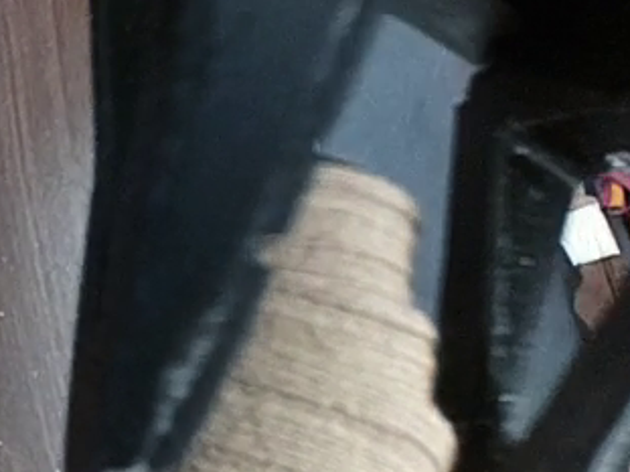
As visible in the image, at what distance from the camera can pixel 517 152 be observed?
98mm

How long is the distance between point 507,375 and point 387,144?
0.399 metres

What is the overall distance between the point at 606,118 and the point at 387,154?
38.9 cm

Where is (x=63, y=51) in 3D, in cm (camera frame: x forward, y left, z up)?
(38.5, 14.9, 11.5)

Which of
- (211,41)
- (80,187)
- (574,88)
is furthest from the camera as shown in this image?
(80,187)

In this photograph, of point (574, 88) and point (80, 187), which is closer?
point (574, 88)

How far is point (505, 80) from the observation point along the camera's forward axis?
0.332 feet

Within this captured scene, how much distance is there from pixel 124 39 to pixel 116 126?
0.011 meters

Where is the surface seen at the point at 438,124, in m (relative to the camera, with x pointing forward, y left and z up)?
(0.504, -0.093, 0.084)

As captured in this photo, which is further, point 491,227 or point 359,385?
point 491,227

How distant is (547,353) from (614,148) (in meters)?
0.425

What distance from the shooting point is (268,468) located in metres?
0.054

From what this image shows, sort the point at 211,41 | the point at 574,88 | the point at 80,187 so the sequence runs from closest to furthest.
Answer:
the point at 211,41, the point at 574,88, the point at 80,187

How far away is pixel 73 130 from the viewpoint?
0.370m

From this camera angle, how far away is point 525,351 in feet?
0.279

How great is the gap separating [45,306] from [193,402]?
0.313 m

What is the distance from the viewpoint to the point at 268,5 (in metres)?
0.038

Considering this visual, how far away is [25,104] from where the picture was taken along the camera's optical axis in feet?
1.187

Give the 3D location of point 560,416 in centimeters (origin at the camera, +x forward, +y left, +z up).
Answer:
(6.8, -2.6, -1.8)

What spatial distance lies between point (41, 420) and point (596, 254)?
1.406ft

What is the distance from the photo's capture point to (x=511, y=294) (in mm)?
88

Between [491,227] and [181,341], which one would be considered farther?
[491,227]

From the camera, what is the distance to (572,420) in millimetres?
66
